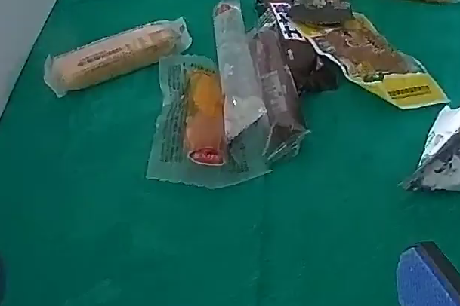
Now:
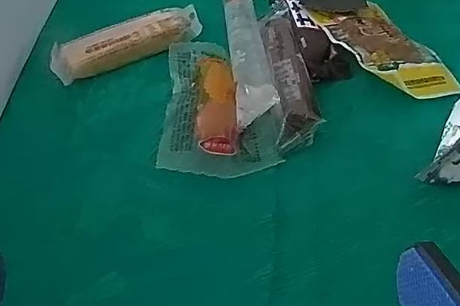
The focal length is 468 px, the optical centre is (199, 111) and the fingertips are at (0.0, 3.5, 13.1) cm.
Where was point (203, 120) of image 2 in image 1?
[192, 132]
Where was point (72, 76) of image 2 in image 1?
[66, 88]
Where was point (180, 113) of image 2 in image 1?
[170, 125]
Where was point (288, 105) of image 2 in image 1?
[275, 117]
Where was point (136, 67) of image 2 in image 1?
[128, 79]
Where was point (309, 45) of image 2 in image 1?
[296, 57]
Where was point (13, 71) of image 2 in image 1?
[7, 83]
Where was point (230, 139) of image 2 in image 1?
[218, 149]
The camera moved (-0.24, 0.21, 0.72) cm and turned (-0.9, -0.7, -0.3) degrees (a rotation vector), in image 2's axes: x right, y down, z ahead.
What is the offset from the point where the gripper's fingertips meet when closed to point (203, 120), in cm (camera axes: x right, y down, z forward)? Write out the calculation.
Same point in image 1: (192, 132)
Lens distortion: small
Without the rotation = (192, 132) rotated by (0.9, 0.7, 0.3) degrees = (198, 125)
Shift in x = 198 - 203 = -5 px, too small to triangulate
Depth ≈ 24.0 cm
Right of the camera = (x - centre x) * depth / focal length = (203 - 199) * 24.0 / 468 = 0.2 cm
Down from the camera = (y - centre y) * depth / focal length = (120 - 111) * 24.0 / 468 = 0.5 cm
Offset = (right, down, depth) - fingertips = (0.2, 0.5, 24.0) - (0.0, 3.5, 13.1) = (0.2, -3.0, 10.9) cm
Between the fingers? no
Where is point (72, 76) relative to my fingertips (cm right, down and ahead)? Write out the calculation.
Same point in image 1: (66, 88)
Lens distortion: small
Without the rotation = (66, 88) rotated by (0.9, 0.7, 0.3) degrees = (72, 80)
Shift in y = 80 - 76 = 4 px, too small to triangulate
Depth ≈ 29.7 cm
Right of the camera ≈ -8.3 cm
Down from the camera ≈ -2.3 cm
Offset = (right, down, depth) - fingertips = (-8.3, -2.3, 29.7) - (0.0, 3.5, 13.1) = (-8.3, -5.8, 16.6) cm
Between the fingers? no
